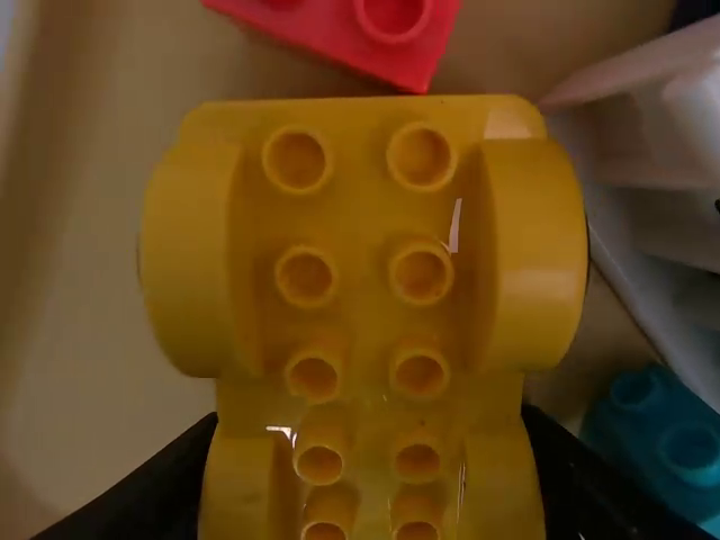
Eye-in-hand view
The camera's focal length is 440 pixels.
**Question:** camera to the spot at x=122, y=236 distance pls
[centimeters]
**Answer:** 8.9 cm or so.

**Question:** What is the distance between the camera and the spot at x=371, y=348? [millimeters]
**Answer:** Estimated at 66 mm.

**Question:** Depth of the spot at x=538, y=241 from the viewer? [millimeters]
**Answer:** 53 mm or so.

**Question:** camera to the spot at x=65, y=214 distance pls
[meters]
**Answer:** 0.087 m from the camera.

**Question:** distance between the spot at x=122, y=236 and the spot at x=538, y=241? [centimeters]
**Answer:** Somewhere around 8.0 cm.

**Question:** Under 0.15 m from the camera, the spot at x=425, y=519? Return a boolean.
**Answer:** True

